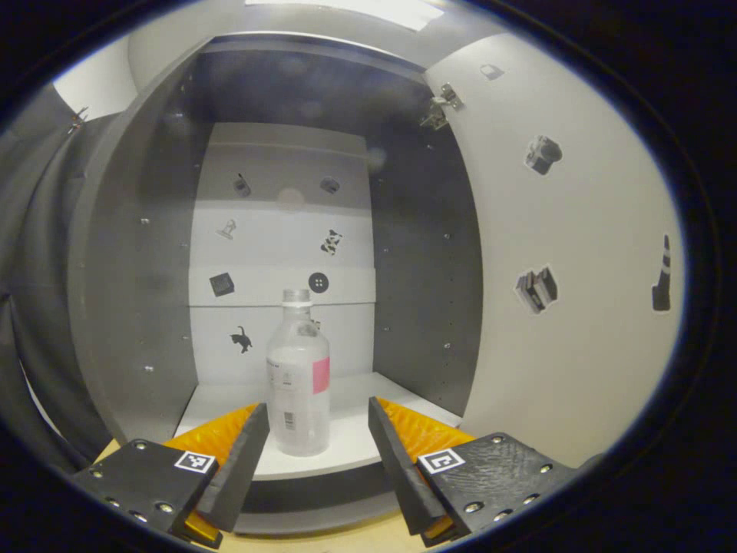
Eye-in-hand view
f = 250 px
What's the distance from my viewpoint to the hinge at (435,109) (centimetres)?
29 cm
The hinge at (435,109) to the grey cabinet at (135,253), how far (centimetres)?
45 cm
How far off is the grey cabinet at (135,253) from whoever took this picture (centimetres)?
15 cm
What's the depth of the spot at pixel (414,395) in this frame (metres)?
0.36 m
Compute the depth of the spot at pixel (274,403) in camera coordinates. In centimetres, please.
19 cm
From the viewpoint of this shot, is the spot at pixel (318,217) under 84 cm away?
Yes
